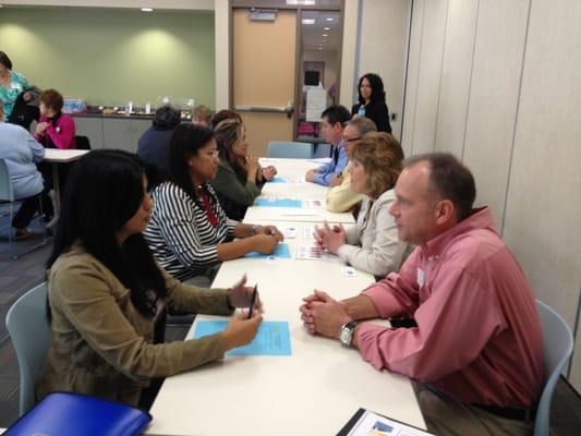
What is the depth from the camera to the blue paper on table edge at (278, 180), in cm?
413.9
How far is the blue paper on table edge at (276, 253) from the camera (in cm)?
223.6
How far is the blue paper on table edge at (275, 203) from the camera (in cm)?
331.1
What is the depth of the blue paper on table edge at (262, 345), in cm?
148.0
